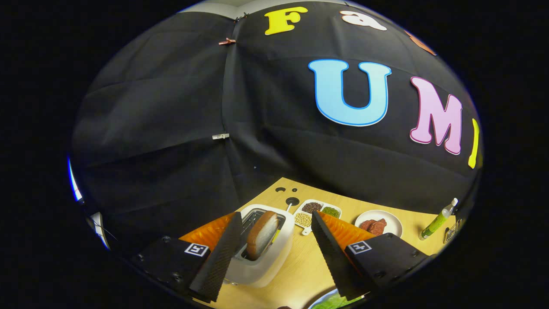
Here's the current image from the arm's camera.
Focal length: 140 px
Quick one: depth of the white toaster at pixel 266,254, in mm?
The camera is 177 mm from the white toaster at pixel 266,254.

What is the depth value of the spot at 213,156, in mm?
Maybe 777 mm.

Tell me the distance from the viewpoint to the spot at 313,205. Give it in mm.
488 mm, roughly.

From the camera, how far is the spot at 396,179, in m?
Roughly 0.427 m.

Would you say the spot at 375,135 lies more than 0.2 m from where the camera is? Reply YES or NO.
YES.

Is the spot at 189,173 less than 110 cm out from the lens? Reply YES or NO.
YES.

